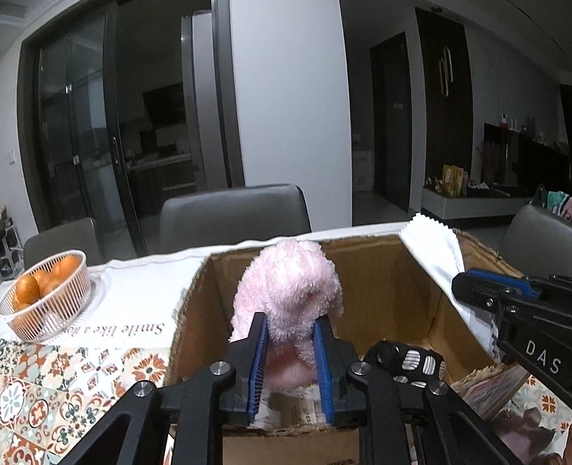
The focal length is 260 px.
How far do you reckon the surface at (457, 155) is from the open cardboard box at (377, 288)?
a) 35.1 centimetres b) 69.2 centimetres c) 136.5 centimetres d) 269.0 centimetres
d
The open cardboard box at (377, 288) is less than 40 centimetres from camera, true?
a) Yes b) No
a
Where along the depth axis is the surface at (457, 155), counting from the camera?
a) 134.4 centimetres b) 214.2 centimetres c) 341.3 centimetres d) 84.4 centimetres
b
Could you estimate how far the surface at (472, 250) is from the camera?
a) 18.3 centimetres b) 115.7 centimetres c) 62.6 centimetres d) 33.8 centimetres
a
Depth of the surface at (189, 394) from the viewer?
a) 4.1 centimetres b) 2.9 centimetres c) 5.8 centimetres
c
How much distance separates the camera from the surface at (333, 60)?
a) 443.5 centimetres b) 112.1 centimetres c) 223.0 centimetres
b
